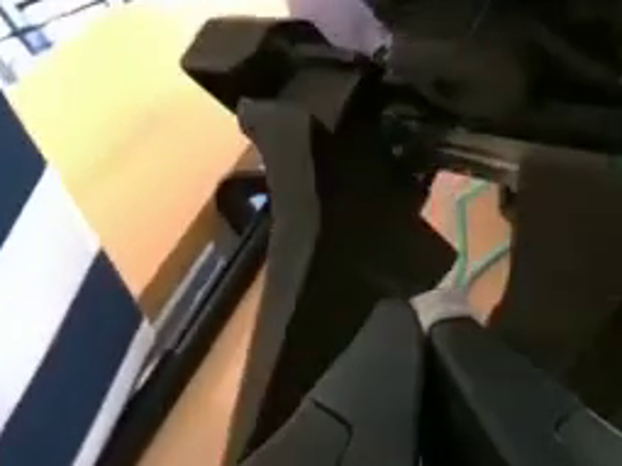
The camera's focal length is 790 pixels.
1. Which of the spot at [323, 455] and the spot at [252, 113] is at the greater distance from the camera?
the spot at [252, 113]
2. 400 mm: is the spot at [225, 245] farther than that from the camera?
yes
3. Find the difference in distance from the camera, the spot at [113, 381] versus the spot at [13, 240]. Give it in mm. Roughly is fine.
90 mm
